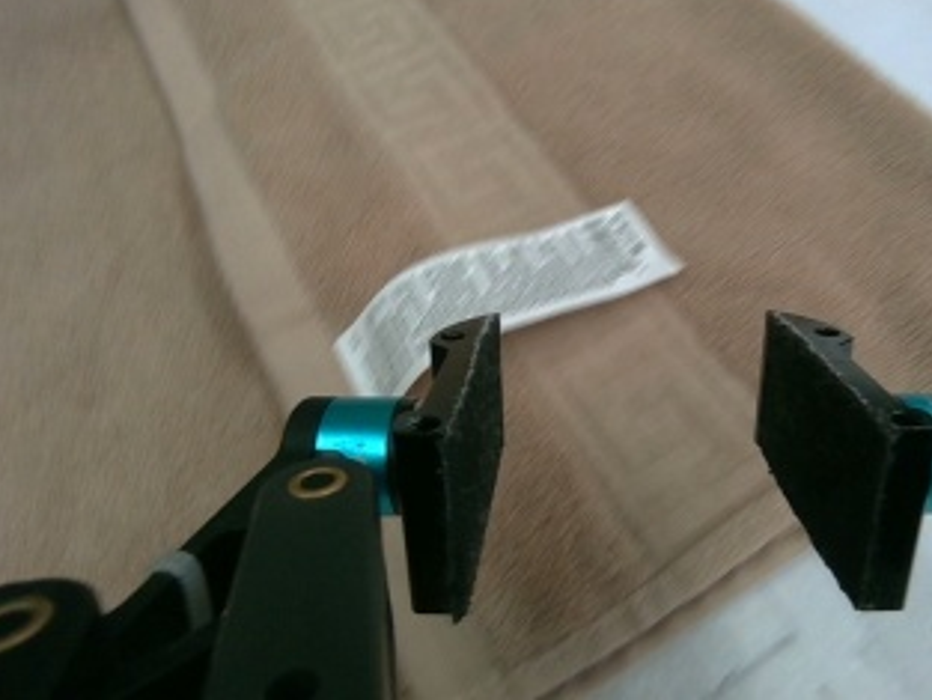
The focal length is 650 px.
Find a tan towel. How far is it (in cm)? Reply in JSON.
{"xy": [406, 120], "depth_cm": 22.1}
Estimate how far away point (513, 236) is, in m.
0.193
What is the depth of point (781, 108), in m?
0.215
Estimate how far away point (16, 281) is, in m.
0.195
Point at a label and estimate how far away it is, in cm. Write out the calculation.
Position in the image: (531, 275)
Edges: (342, 358), (647, 224)
Size in the image = √((647 - 342)² + (358 - 224)²) = 333 px
Physical size ≈ 9.4 cm
Depth = focal length · physical size / size in the image = 650 · 9.4 / 333 = 18.3 cm
